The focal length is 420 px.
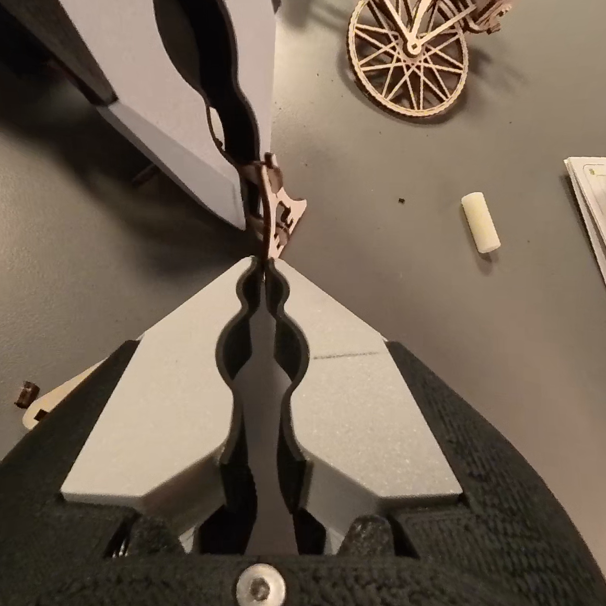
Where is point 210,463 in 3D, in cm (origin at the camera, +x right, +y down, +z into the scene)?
(-1.6, 2.6, 6.8)

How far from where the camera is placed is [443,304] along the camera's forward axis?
18.7 cm

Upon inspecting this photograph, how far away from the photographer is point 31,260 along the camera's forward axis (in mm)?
127

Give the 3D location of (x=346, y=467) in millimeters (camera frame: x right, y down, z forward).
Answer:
(6, 27, 69)

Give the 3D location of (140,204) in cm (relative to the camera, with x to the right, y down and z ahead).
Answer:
(-6.0, -3.6, 14.7)

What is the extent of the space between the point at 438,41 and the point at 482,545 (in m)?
0.238

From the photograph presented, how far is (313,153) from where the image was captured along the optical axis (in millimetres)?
184

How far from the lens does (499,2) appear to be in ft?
0.697

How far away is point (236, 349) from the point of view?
0.338 feet

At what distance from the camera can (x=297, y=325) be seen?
0.333 feet

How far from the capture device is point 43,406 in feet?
0.378

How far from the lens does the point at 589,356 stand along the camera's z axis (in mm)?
212

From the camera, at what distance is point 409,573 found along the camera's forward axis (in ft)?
0.176
